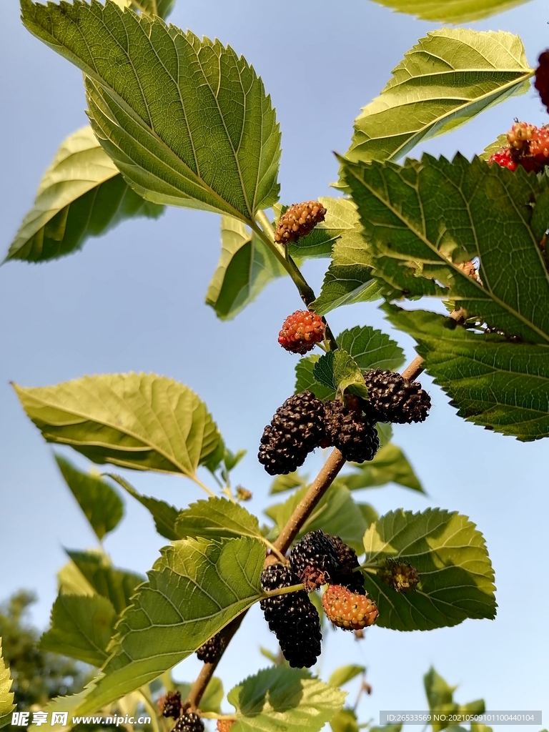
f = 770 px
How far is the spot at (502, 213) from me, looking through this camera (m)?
0.136

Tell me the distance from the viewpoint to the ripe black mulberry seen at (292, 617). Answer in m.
0.189

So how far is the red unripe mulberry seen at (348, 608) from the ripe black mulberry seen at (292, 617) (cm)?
1.9

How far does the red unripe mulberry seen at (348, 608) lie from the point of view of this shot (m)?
0.176

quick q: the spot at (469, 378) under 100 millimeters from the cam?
No.

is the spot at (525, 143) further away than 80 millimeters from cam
Yes.

